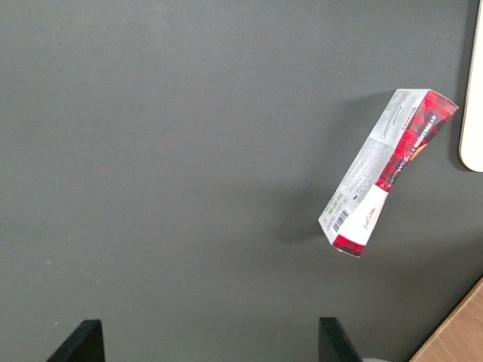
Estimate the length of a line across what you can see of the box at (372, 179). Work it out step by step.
Real size ≈ 21.0 cm
Opposite edges: (330, 244), (432, 90)
Apparent size = √((432 − 330)² + (244 − 90)²) = 185 px
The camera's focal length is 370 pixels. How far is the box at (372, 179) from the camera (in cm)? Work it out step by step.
Depth = focal length × real size ÷ apparent size = 370 × 21.0 ÷ 185 = 42.0 cm
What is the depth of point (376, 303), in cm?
59.3
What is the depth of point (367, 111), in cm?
50.7
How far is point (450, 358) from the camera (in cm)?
55.3
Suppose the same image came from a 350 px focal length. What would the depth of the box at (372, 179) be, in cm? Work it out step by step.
Depth = focal length × real size ÷ apparent size = 350 × 21.0 ÷ 185 = 39.7 cm
